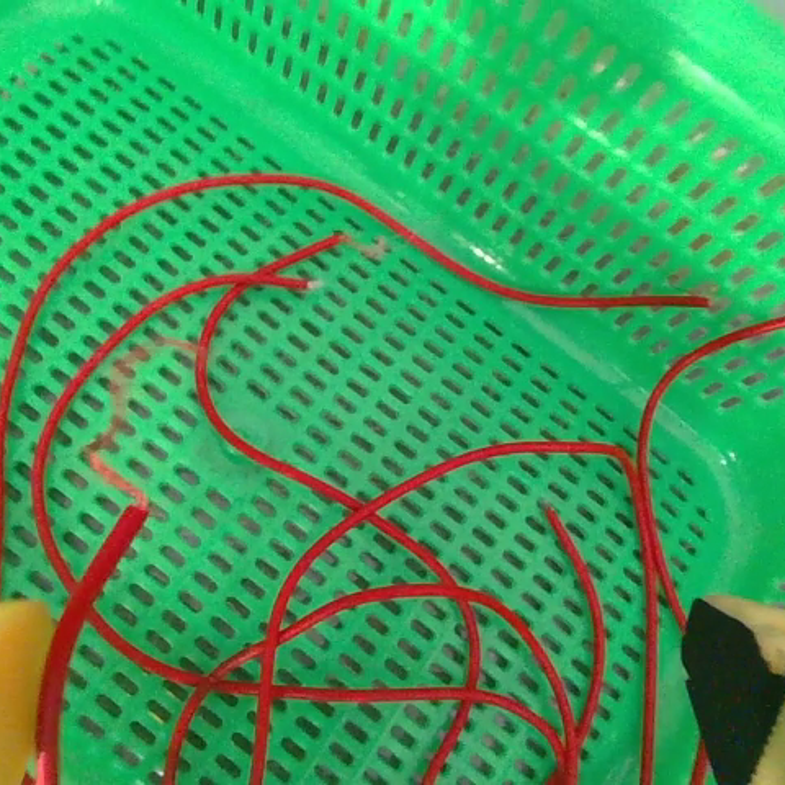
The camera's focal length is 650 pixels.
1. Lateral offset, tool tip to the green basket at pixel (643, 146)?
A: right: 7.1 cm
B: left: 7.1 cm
A
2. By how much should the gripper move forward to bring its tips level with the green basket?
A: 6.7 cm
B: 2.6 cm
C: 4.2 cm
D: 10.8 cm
D
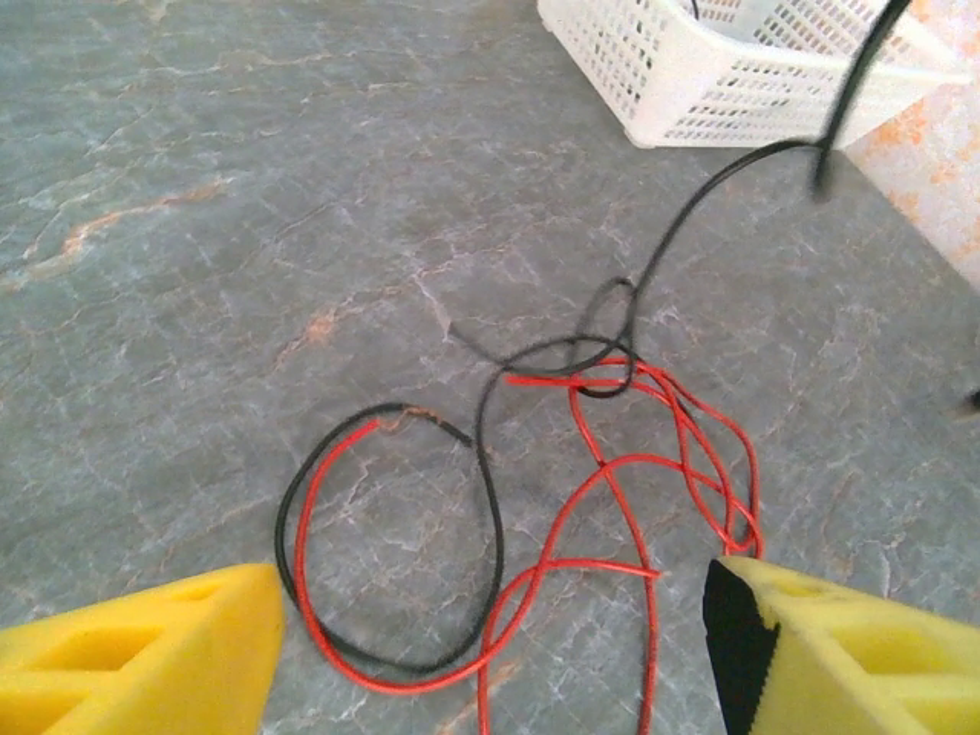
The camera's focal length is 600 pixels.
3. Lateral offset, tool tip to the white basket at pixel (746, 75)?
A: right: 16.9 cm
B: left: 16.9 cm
A
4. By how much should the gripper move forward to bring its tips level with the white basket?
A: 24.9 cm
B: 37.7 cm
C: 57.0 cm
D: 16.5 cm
B
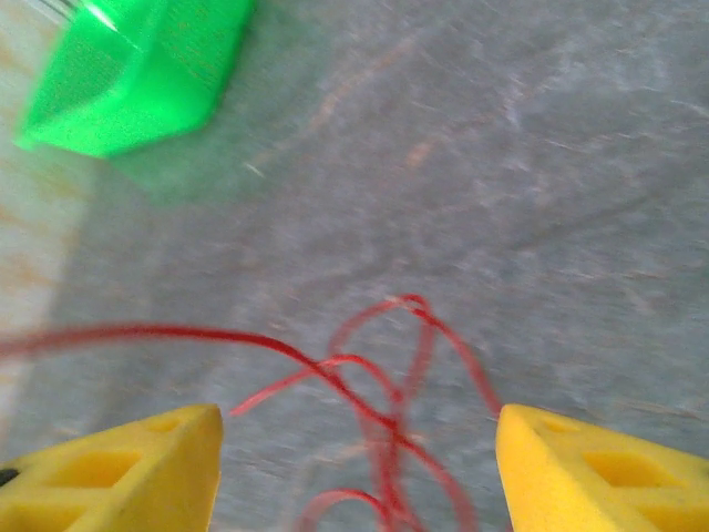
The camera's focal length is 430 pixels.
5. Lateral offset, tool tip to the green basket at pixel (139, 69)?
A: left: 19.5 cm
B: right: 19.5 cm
A
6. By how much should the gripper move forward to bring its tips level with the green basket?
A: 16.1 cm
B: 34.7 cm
B
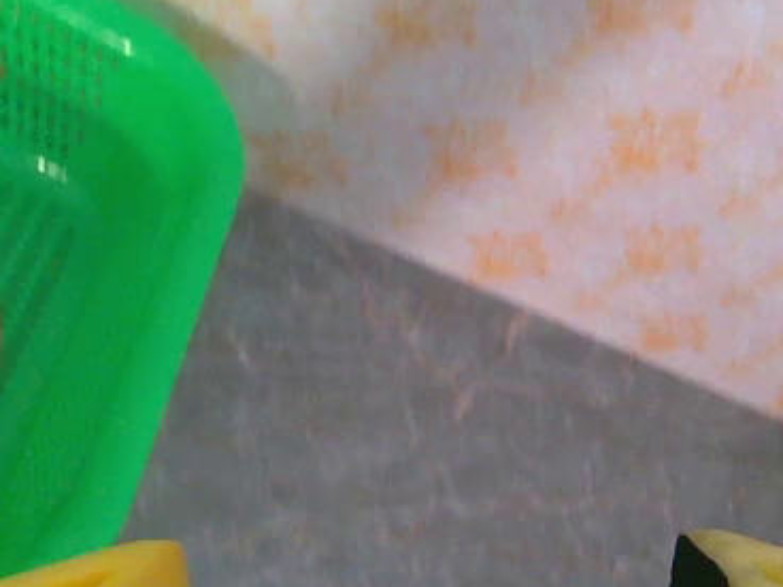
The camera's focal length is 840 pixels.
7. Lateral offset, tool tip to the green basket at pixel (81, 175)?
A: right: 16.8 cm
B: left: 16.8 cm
B
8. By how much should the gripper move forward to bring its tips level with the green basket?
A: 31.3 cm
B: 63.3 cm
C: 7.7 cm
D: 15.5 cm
A
